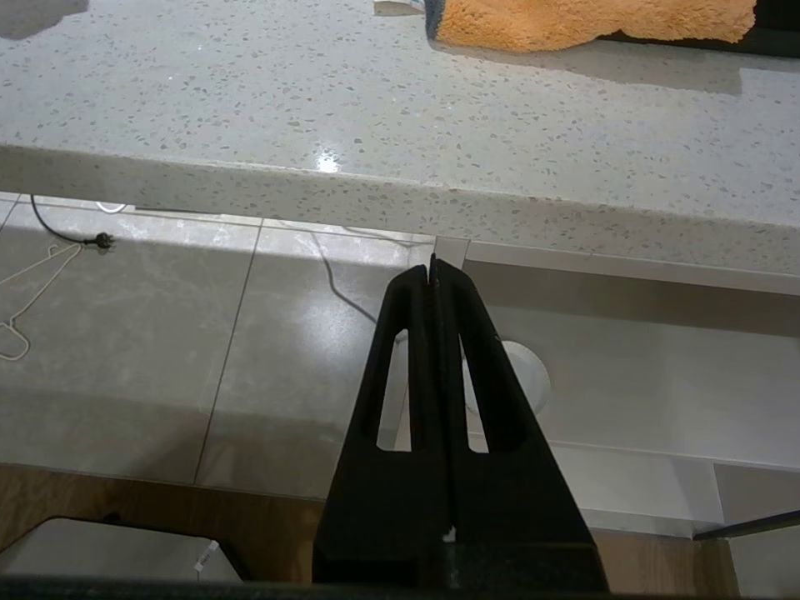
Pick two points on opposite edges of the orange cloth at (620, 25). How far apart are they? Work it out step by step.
Real size ≈ 17.3 cm
Edge pixels: (427, 25), (752, 25)
Size in the image = 752 − 427 = 325 px
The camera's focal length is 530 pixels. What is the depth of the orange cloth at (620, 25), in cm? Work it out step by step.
Depth = focal length × real size / size in the image = 530 × 17.3 / 325 = 28.2 cm
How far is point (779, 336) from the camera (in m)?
0.621
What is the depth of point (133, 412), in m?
1.072
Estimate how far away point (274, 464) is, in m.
1.038
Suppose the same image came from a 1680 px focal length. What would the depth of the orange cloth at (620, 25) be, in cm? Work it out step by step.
Depth = focal length × real size / size in the image = 1680 × 17.3 / 325 = 89.4 cm
